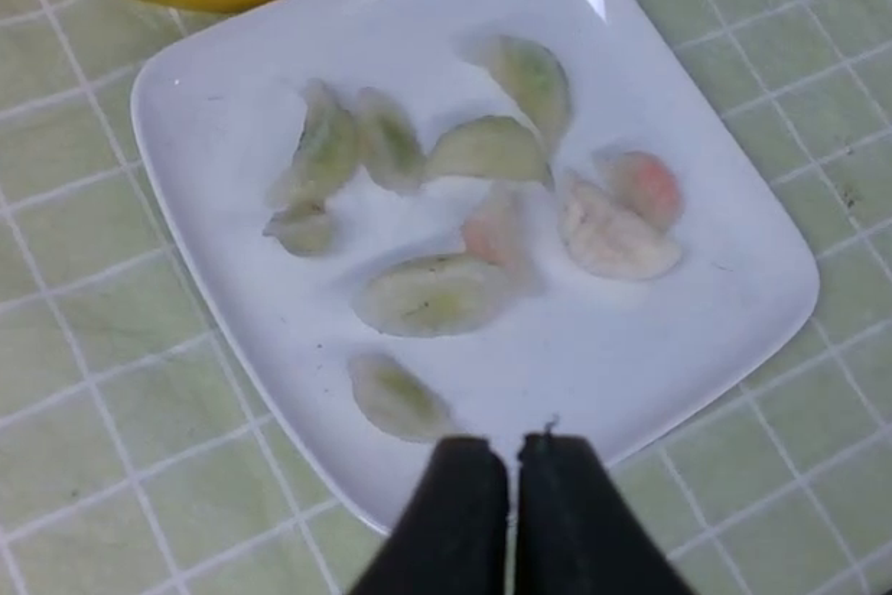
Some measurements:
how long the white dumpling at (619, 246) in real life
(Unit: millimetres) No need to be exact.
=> 49
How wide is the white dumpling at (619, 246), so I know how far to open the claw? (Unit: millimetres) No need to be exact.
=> 31
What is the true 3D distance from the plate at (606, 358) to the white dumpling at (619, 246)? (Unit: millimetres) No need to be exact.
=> 47
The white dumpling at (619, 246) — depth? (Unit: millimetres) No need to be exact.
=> 537
